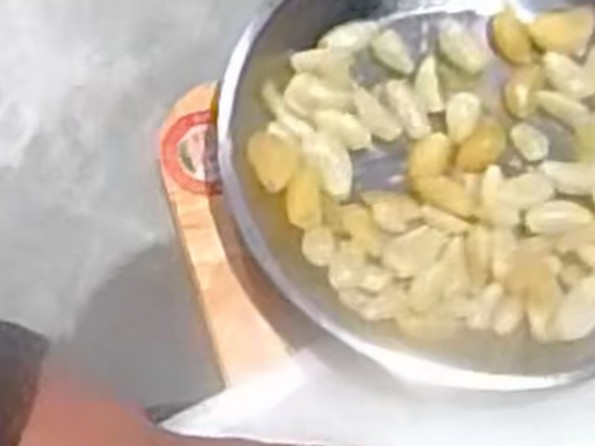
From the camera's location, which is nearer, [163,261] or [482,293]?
[482,293]

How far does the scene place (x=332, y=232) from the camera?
1.728 feet

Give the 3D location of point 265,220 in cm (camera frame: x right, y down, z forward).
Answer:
(-1.4, -0.1, 52.5)

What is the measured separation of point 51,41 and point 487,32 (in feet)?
2.216

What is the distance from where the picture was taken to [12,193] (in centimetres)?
110.5

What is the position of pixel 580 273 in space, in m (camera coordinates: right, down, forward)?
(0.122, 0.022, 0.526)

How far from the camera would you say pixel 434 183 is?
1.779 feet

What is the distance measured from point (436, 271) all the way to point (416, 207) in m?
0.033

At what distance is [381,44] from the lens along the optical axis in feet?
1.866

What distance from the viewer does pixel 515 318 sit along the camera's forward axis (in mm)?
518

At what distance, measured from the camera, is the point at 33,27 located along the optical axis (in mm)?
1156

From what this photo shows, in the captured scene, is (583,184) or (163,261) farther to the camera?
(163,261)

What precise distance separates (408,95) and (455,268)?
0.090m

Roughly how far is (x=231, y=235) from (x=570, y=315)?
0.150m

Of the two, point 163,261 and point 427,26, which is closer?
point 427,26

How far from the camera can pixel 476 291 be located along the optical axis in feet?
1.711

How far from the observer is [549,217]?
537mm

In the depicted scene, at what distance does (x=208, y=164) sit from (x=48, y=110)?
2.037 ft

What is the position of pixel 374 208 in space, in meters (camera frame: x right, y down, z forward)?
(0.034, -0.006, 0.532)

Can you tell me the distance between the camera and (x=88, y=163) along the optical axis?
1.108m

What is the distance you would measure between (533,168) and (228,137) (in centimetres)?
13.9
